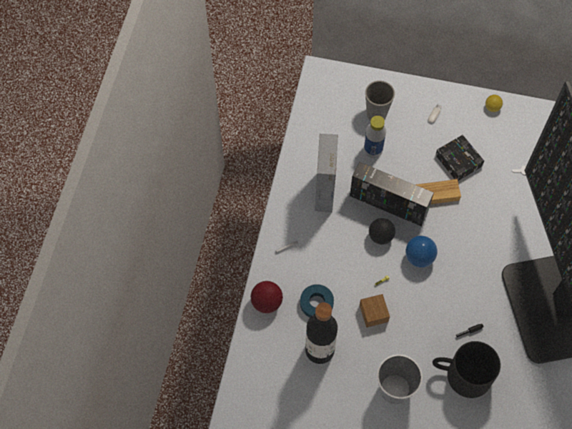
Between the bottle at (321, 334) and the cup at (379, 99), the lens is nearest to the bottle.
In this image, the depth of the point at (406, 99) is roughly 7ft.
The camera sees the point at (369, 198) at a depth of 7ft.
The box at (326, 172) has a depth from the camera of 6ft.
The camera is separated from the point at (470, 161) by 7ft.
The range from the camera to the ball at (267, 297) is 6ft.
